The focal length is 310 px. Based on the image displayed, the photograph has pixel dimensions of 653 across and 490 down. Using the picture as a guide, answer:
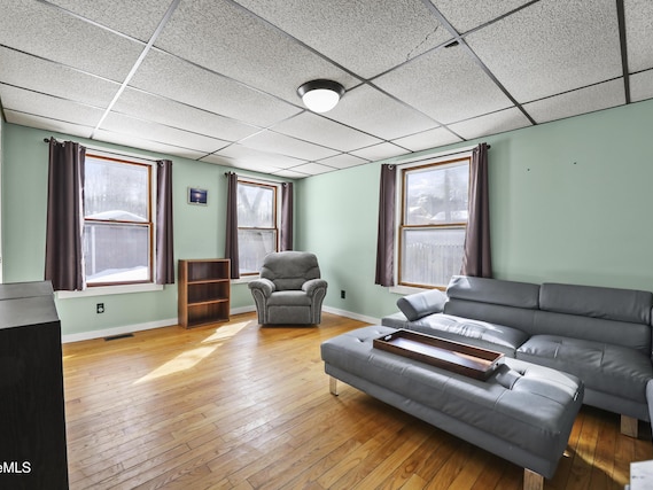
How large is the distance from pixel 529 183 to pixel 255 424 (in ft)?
11.7

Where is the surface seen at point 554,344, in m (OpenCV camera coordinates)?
(1.82, 0.80, 2.59)

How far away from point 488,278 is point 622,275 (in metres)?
1.09

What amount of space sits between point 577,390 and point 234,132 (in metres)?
3.65

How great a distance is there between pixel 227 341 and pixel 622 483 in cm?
349

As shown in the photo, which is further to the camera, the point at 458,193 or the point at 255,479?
the point at 458,193

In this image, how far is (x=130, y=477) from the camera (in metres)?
1.64

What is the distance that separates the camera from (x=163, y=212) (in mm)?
4261

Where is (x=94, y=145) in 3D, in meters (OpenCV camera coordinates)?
(-2.91, -1.25, 3.76)

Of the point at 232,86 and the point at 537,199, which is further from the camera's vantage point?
the point at 537,199

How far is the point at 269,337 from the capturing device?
13.2 ft

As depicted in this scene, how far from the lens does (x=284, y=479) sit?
1679 millimetres

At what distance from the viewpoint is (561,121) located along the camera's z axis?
130 inches

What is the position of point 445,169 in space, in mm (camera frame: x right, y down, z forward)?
(1576, -1008, 4240)

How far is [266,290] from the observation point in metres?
4.45

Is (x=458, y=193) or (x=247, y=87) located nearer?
(x=247, y=87)

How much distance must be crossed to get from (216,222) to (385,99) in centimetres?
330

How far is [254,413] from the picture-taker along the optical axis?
7.52 feet

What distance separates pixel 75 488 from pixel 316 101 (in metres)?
2.86

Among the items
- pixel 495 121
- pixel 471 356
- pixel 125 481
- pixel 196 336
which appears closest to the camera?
pixel 125 481

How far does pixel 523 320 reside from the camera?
315 cm

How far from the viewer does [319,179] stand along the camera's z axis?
224 inches

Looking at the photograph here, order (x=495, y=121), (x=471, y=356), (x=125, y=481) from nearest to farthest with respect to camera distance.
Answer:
(x=125, y=481), (x=471, y=356), (x=495, y=121)
